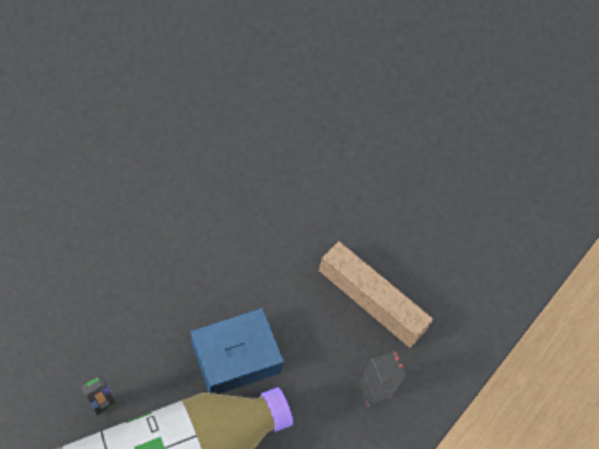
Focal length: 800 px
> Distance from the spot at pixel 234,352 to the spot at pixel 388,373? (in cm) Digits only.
12.1
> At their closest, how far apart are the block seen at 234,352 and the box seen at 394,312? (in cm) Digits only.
6.9
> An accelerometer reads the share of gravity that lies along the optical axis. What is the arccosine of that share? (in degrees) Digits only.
28
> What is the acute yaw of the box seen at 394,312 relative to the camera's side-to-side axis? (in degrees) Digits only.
42
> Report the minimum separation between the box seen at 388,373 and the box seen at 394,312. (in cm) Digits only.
3.5
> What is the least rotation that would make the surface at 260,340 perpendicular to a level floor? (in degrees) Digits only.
90
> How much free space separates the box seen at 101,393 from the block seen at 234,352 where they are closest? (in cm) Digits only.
7.3
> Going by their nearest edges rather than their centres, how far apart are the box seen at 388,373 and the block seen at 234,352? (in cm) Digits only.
6.3
